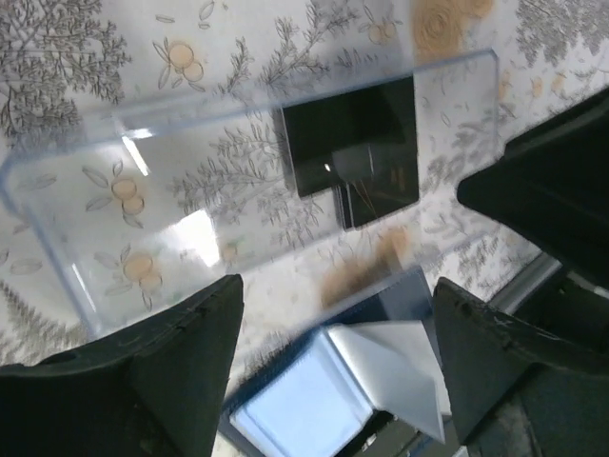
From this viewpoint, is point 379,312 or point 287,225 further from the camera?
point 379,312

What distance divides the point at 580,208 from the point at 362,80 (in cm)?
13.0

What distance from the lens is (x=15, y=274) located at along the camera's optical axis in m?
0.171

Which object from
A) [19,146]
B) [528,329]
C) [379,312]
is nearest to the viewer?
[528,329]

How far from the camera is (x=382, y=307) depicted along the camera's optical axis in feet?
0.843

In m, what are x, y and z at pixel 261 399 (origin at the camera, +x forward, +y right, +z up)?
(0.241, -0.025, -0.100)

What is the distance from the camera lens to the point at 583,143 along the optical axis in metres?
0.134

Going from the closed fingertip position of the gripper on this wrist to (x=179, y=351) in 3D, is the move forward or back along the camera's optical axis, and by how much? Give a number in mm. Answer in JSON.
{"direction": "back", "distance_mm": 53}

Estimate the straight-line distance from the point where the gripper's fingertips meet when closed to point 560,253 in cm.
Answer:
9.1

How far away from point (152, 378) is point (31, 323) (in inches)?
5.04

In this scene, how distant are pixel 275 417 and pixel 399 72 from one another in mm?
220

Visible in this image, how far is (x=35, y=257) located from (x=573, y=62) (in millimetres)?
389

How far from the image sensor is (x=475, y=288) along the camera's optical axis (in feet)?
1.113

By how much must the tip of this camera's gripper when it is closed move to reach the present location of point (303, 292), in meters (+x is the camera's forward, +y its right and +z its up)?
(0.098, -0.012, -0.018)

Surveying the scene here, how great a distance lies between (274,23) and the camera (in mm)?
192

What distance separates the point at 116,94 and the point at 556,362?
17.4 cm

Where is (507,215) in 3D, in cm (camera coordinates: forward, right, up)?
(17.2, 8.9, 0.6)

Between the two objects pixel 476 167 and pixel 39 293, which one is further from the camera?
pixel 476 167

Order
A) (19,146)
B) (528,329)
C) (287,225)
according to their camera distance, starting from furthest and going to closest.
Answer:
(287,225)
(19,146)
(528,329)

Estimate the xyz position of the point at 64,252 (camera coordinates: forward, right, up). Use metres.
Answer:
(0.178, -0.099, -0.010)

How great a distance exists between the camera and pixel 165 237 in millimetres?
196

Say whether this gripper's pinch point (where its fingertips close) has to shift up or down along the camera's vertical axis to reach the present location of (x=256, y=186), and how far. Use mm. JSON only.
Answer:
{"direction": "up", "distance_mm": 42}

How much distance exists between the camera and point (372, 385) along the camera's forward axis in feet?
0.933

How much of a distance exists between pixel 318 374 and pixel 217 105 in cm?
17.1

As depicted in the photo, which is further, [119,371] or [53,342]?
[53,342]

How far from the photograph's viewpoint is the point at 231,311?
138 mm

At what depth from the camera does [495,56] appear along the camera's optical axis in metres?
0.270
